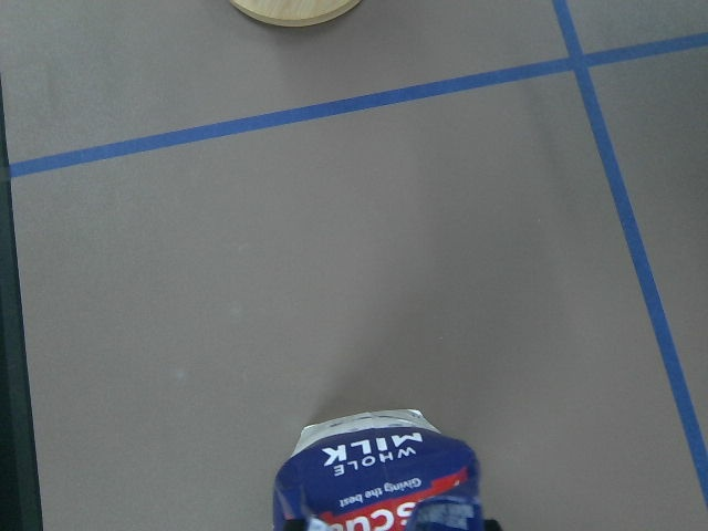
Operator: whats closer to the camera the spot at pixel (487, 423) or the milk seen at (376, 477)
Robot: It's the milk seen at (376, 477).
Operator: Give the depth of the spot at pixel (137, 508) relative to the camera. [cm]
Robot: Around 30.4 cm.
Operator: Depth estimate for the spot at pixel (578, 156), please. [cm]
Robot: 34.7 cm, roughly.
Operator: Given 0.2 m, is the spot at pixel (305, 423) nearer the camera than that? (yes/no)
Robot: No
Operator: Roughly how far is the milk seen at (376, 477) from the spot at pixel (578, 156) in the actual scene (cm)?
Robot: Approximately 26.5 cm.
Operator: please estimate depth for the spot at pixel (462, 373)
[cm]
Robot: Close to 32.1 cm.
